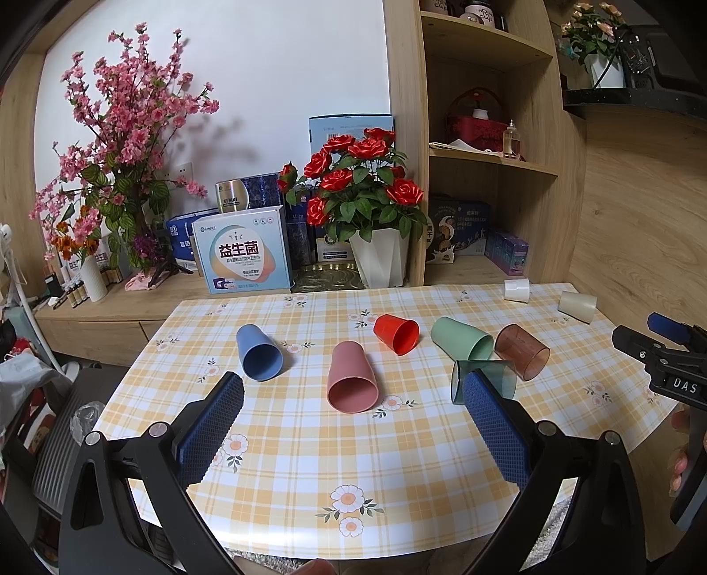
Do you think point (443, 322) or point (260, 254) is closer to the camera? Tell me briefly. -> Point (443, 322), I think.
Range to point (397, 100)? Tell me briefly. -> 65.8 centimetres or so.
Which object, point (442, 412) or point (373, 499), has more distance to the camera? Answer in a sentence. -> Point (442, 412) is the more distant one.
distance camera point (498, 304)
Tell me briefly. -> Somewhere near 61.7 centimetres.
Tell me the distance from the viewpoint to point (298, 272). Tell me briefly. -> 86.1 centimetres.
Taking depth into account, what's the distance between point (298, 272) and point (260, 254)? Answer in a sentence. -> It's about 15.9 centimetres.
